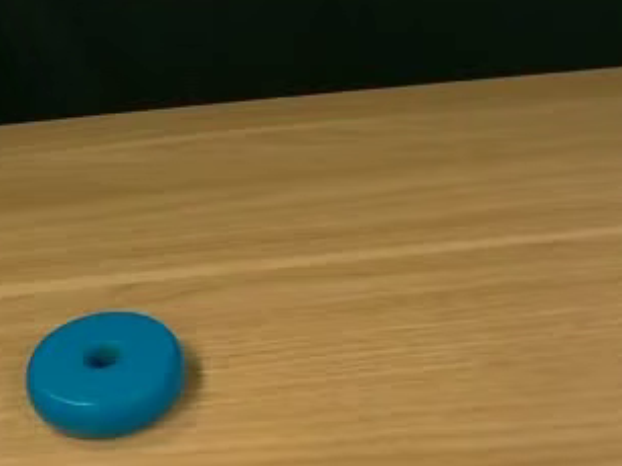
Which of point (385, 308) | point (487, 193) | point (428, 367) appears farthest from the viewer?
point (487, 193)

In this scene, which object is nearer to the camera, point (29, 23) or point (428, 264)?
point (428, 264)

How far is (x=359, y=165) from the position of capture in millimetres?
520

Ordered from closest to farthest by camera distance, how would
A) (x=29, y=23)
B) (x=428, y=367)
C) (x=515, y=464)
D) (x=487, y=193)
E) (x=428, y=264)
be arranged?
(x=515, y=464) < (x=428, y=367) < (x=428, y=264) < (x=487, y=193) < (x=29, y=23)

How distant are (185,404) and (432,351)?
11.2 centimetres

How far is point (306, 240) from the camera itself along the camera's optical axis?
1.444 feet

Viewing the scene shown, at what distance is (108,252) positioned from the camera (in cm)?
43.3

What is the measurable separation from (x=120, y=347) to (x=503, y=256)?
206 mm

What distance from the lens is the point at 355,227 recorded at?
1.477ft

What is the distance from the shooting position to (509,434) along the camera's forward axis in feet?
1.019

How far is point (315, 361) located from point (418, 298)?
0.070m

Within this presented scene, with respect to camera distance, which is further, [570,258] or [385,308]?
[570,258]

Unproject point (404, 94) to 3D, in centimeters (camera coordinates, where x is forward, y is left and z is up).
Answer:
(62.2, -6.8, 10.3)

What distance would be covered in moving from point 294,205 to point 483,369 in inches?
6.71

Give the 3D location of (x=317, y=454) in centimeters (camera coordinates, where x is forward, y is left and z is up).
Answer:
(30.1, -0.2, -8.6)

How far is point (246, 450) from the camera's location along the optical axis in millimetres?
302

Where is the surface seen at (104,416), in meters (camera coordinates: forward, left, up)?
(0.301, 0.082, -0.073)

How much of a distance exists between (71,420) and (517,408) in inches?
7.10

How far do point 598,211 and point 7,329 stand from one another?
1.067 ft

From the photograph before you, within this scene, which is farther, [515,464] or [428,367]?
[428,367]

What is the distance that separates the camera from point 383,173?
0.507 metres

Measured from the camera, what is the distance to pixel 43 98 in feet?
2.283

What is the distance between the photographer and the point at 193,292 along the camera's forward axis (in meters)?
0.397
